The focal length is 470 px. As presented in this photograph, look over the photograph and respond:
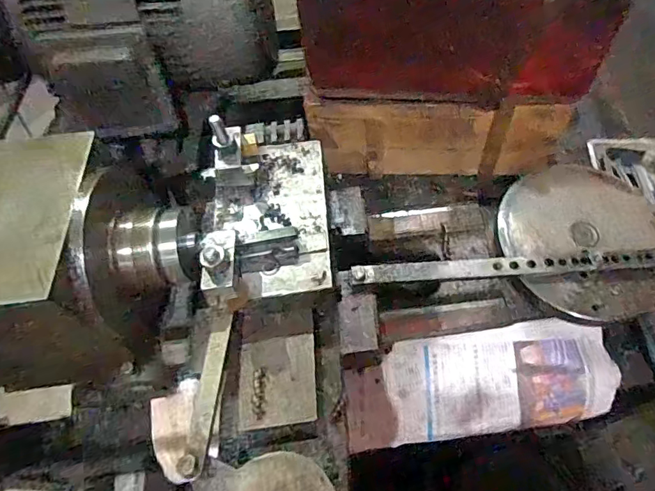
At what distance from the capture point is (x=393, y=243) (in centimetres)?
54.7

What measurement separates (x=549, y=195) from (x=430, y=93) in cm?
20.1

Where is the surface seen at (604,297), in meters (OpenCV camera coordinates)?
(0.285, 0.054, 0.459)

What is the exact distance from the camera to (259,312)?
1.556 feet

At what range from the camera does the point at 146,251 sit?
420 mm

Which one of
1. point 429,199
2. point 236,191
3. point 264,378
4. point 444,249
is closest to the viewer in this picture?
point 264,378

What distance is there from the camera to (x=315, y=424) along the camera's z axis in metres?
0.43

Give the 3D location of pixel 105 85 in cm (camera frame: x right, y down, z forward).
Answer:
(-25.2, -18.7, 56.4)

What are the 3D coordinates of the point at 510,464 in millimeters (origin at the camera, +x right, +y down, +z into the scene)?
(239, 281, 617)

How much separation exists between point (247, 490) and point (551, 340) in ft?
1.21

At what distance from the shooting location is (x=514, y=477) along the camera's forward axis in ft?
2.01

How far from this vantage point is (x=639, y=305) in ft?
1.50

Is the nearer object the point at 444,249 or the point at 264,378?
the point at 264,378

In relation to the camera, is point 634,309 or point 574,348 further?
point 574,348

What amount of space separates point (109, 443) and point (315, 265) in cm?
37.2

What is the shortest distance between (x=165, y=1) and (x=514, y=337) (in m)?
0.58

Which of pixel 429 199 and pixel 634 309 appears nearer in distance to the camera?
pixel 634 309

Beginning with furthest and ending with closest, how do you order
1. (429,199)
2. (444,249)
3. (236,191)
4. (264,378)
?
(429,199) > (444,249) > (236,191) > (264,378)

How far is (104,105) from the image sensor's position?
0.57 meters

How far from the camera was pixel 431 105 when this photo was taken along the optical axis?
59.8cm

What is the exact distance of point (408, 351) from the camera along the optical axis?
1.854 ft

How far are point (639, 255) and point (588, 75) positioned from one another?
218 mm

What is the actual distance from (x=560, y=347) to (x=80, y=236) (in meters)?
0.51
